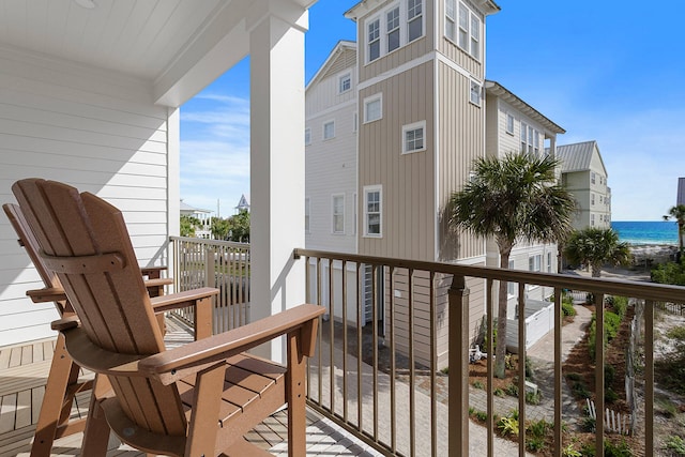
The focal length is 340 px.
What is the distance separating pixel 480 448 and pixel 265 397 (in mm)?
4820

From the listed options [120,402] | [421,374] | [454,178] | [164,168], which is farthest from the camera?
[454,178]

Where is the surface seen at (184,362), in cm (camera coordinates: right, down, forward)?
(-35, 30, 75)

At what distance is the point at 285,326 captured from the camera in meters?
1.03

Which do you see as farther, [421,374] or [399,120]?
[399,120]

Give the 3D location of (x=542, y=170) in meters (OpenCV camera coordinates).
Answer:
(3.98, -1.15, 6.79)

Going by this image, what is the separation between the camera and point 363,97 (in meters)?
8.94

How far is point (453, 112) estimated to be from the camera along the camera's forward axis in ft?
25.8

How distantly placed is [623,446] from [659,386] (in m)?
1.91

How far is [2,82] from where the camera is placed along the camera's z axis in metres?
3.02

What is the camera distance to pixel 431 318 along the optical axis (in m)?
1.39

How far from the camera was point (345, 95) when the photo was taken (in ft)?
31.9

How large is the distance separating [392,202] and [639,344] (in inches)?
252

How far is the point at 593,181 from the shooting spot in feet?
57.1

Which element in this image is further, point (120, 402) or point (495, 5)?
point (495, 5)

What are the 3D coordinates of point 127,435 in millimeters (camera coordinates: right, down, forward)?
(-603, 580, 955)

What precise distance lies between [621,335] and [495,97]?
6880mm

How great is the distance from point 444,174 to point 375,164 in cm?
182

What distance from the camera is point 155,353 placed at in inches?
32.7

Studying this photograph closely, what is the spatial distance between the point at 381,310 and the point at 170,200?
708 cm

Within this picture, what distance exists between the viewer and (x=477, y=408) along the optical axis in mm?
6059

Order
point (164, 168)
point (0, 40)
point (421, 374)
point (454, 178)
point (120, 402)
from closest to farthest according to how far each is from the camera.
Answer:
point (120, 402), point (0, 40), point (164, 168), point (421, 374), point (454, 178)

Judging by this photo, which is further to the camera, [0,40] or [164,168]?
[164,168]
